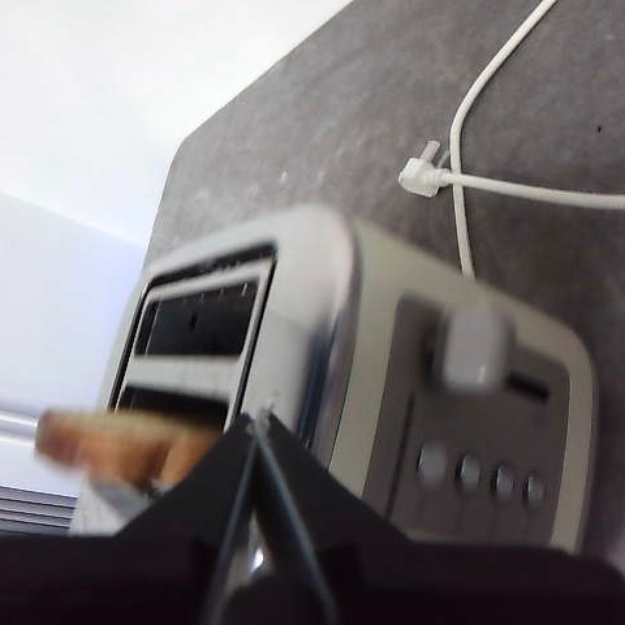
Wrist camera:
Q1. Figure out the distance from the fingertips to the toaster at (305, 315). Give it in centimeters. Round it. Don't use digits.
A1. Nine centimetres.

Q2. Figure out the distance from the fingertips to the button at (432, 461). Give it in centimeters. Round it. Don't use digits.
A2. Eleven centimetres.

